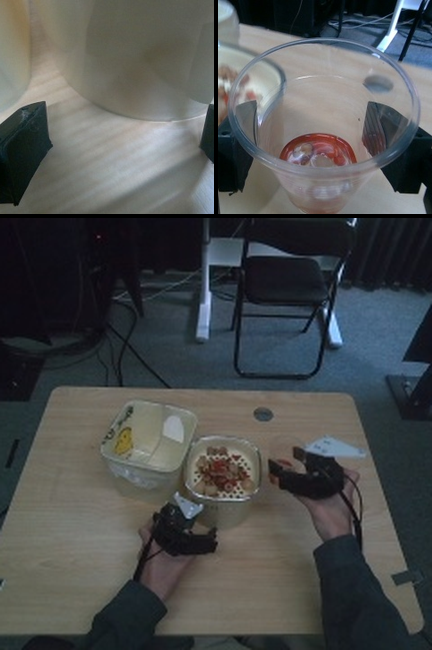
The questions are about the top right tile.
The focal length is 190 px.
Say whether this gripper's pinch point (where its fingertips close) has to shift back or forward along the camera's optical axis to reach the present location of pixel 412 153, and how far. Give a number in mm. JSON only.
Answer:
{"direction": "back", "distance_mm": 35}

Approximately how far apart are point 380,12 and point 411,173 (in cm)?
214.9

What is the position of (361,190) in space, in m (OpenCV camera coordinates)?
(0.039, 0.093, 0.226)

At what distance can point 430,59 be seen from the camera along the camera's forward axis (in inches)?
59.81

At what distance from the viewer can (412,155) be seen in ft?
0.25

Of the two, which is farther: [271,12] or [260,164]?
[271,12]

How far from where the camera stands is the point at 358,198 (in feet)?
0.72

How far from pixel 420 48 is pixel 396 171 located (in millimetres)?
1746

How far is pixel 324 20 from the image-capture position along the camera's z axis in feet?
5.73

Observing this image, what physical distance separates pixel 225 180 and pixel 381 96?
8.3cm

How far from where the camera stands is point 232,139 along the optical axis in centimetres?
6.6

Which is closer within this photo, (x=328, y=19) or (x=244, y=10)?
(x=244, y=10)

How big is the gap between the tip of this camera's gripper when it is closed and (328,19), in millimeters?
1865

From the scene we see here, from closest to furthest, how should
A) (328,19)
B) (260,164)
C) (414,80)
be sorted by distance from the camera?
(260,164) → (414,80) → (328,19)

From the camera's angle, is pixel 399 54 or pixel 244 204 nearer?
pixel 244 204

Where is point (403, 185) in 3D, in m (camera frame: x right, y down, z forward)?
(0.031, 0.031, 0.083)

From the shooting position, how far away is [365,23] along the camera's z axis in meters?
1.90

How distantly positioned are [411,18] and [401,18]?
8.3cm

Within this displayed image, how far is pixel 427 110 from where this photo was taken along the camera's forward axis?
1.064ft

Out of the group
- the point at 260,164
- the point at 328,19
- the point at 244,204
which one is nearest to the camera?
the point at 244,204

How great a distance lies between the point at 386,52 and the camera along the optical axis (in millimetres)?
1575

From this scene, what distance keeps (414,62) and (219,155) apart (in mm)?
1596

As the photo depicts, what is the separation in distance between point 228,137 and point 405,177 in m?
0.07

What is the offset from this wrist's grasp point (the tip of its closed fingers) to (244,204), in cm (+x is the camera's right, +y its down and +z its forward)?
(-7.7, 10.1, 8.7)

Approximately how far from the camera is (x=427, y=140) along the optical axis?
76 mm

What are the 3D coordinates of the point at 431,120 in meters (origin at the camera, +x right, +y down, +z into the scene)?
(0.151, 0.020, 0.309)

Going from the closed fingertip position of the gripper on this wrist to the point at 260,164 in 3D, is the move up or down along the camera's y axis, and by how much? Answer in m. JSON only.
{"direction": "down", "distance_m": 0.066}
